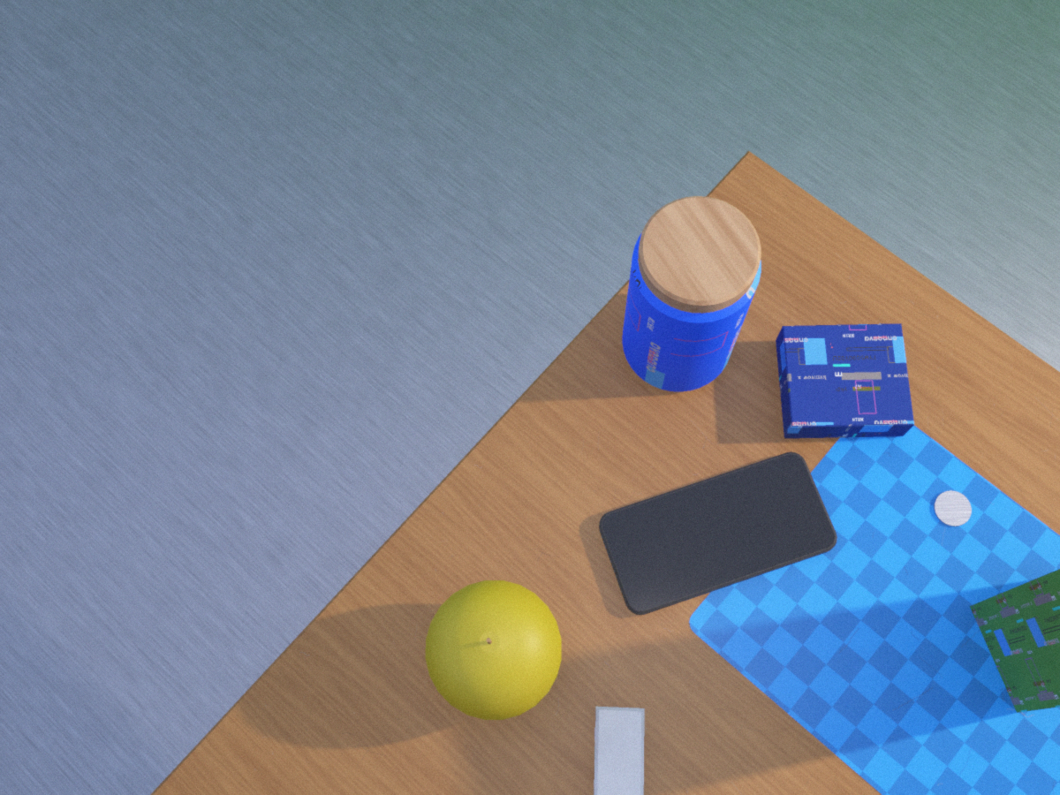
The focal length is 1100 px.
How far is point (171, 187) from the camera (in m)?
1.84
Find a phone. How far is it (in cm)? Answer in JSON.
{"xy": [716, 533], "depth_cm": 71.6}
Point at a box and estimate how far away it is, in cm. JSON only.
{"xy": [844, 381], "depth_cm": 72.6}
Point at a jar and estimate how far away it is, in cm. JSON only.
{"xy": [689, 291], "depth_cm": 62.1}
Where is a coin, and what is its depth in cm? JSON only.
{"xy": [952, 508], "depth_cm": 72.2}
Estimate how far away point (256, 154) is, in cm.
185.5
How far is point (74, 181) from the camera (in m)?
1.85
